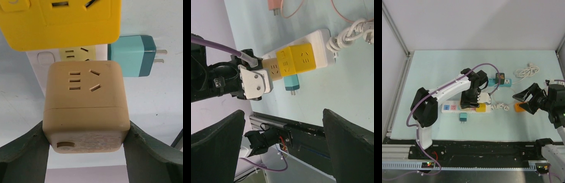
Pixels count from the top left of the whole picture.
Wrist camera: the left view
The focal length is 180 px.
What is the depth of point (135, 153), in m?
0.102
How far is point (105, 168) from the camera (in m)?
0.604
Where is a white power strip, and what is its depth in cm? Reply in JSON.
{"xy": [41, 70], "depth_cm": 18.7}
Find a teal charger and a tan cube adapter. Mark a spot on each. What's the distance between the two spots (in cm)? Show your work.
Teal charger: pixel (131, 55), depth ≈ 18.2 cm
Tan cube adapter: pixel (85, 102), depth ≈ 11.6 cm
Offset in the image plane ≈ 6.4 cm
Depth offset = 18.2 - 11.6 = 6.6 cm
Straight-line distance = sqrt(offset in the image plane^2 + depth offset^2) = sqrt(6.4^2 + 6.6^2) = 9.2 cm
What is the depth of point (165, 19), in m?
0.179
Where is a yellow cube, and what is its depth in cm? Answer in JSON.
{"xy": [54, 21], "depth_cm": 8.4}
